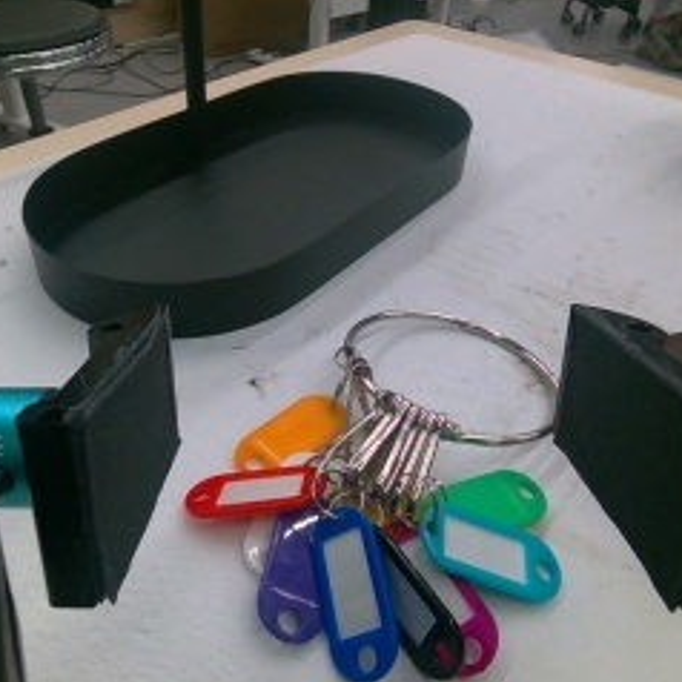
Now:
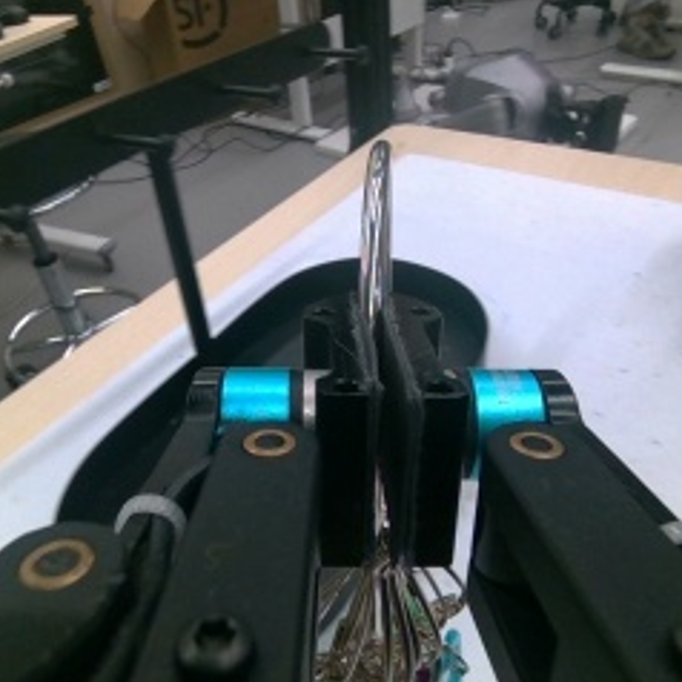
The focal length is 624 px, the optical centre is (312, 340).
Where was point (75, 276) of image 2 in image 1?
hidden
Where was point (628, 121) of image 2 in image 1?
hidden
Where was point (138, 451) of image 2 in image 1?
[118, 180]
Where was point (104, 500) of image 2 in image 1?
[71, 213]
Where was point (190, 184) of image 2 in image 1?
hidden
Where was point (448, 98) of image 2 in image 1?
hidden
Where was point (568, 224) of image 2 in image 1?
[562, 96]
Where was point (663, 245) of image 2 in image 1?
[648, 120]
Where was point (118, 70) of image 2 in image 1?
out of view
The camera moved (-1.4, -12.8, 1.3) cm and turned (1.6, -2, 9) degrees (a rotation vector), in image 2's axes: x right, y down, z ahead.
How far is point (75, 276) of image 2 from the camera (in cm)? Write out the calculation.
In image 1: hidden, so can't triangulate
Depth ≈ 174.5 cm
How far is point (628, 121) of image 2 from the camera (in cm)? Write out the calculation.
In image 1: hidden, so can't triangulate
Depth ≈ 210.9 cm
